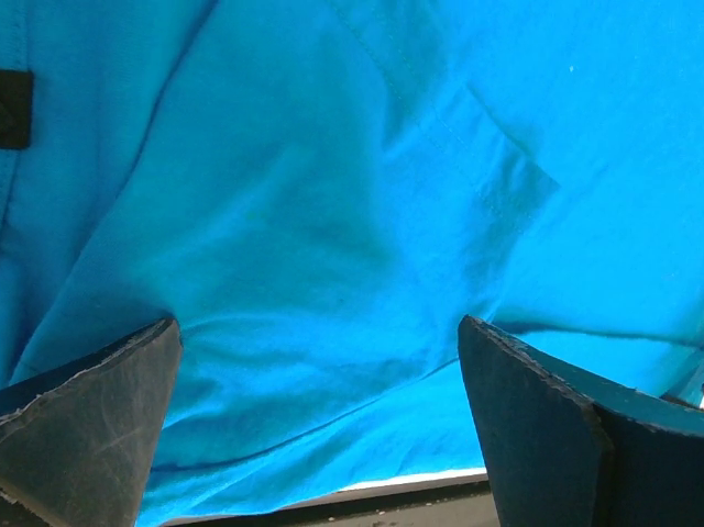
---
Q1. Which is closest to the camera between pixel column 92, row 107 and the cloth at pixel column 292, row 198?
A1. The closer one is pixel column 92, row 107.

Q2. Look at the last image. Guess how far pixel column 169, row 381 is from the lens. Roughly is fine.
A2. Maybe 14 cm.

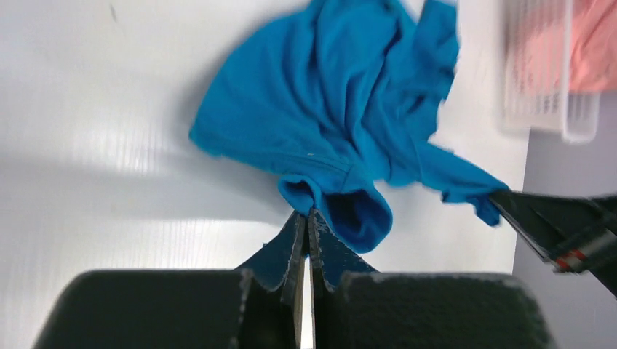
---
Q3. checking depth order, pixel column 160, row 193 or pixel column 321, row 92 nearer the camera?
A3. Pixel column 160, row 193, I think.

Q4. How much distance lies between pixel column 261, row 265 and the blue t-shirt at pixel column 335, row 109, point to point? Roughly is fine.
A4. That's roughly 23 cm.

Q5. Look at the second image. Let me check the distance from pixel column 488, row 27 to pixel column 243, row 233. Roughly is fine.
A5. Roughly 54 cm in a straight line.

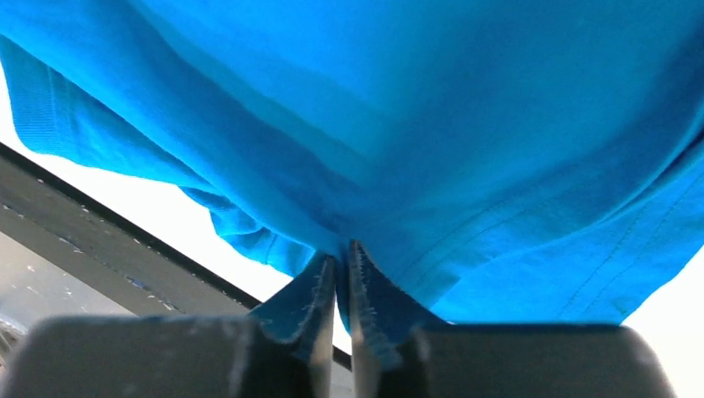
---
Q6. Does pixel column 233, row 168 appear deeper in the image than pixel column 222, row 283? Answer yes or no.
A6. No

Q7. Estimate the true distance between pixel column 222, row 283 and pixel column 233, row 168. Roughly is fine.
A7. Roughly 15 cm.

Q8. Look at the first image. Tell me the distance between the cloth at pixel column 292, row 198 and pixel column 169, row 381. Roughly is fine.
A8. The distance is about 7 cm.

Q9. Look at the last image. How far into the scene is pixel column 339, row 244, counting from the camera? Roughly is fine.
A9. Pixel column 339, row 244 sits about 15 cm away.

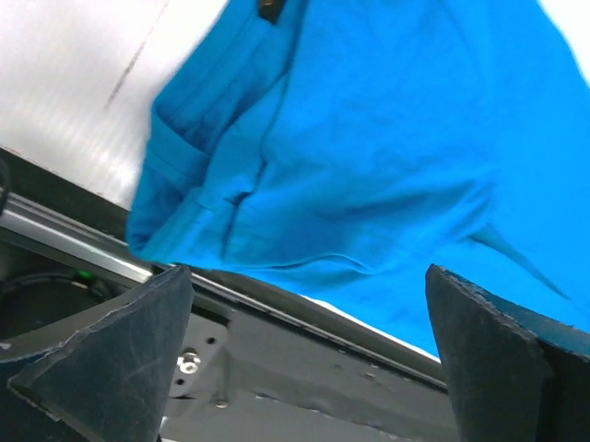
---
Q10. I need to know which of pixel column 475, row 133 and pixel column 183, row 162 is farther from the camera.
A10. The more distant is pixel column 475, row 133.

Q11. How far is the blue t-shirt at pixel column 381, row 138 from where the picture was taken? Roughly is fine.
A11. I'd say 25 cm.

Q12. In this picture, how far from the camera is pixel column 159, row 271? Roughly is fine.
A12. Estimated at 25 cm.

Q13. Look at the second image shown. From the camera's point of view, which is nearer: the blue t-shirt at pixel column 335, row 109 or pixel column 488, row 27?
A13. The blue t-shirt at pixel column 335, row 109 is closer to the camera.

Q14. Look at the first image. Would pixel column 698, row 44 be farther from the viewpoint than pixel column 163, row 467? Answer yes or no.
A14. Yes

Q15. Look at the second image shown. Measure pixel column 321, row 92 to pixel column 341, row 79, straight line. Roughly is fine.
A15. Around 2 cm.

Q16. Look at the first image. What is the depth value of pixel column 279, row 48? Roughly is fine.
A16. The camera is 13 cm from pixel column 279, row 48.

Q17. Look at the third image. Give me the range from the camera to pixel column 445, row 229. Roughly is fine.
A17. Roughly 14 cm.

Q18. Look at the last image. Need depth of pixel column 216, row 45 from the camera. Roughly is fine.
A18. Roughly 20 cm from the viewpoint.

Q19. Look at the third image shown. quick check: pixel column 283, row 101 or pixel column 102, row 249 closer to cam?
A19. Pixel column 283, row 101 is closer to the camera.

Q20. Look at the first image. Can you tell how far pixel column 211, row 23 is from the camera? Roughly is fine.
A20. Depth: 11 cm.

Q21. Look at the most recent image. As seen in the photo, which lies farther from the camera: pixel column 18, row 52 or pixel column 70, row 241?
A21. Pixel column 70, row 241 is further.

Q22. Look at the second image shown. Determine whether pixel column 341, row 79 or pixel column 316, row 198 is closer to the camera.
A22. Going with pixel column 316, row 198.

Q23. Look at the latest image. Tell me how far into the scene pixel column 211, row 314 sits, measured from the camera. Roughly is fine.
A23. I'd estimate 27 cm.

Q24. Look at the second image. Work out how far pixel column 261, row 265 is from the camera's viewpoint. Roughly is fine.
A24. Approximately 8 cm.

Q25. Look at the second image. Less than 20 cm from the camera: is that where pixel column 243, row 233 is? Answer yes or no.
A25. No

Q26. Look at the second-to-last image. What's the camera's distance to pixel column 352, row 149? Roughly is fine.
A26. It's roughly 14 cm from the lens.

